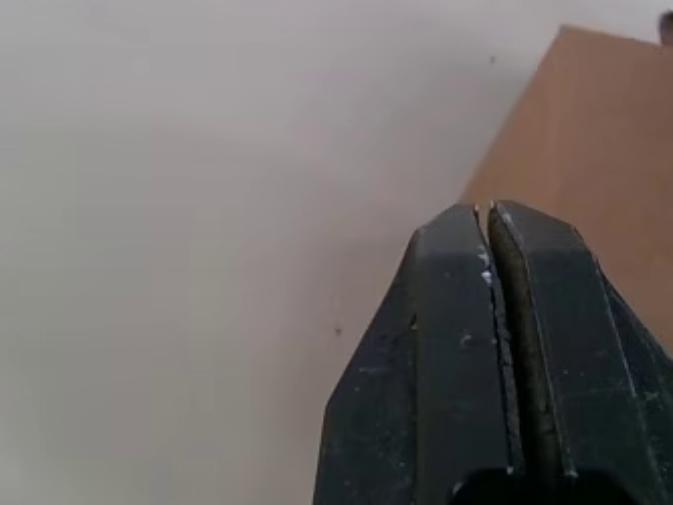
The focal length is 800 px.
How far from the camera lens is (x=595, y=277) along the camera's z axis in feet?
0.237

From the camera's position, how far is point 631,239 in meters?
0.107

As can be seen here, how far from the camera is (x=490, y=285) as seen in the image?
73 millimetres

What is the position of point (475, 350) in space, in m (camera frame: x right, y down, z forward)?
(0.011, 0.008, 0.066)

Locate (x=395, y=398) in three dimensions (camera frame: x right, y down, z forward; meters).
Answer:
(0.005, 0.012, 0.066)

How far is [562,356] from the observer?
64mm

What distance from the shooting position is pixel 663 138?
0.396 ft

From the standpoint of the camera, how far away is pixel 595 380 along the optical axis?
6.3 centimetres

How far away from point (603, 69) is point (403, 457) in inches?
3.72

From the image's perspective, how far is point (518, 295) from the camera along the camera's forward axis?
72 mm

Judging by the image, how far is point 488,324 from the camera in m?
0.068

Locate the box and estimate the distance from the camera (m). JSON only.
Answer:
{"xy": [671, 231], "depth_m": 0.108}
